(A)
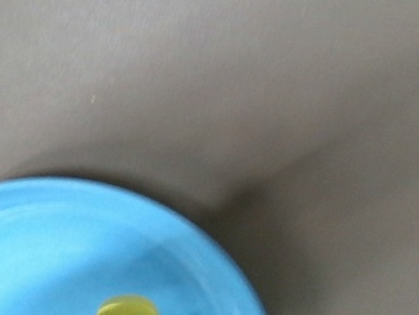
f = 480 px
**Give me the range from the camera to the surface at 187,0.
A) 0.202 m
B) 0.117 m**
A

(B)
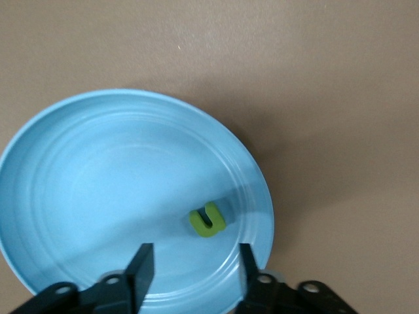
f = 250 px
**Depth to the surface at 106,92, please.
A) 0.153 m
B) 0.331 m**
A

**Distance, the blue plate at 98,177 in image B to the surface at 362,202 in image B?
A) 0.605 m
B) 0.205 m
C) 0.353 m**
B

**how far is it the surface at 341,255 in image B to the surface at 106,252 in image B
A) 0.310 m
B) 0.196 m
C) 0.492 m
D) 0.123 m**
B

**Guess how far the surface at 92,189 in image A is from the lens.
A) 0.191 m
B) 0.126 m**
A

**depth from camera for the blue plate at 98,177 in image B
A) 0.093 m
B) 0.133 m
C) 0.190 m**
C

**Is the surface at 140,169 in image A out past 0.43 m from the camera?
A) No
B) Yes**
A

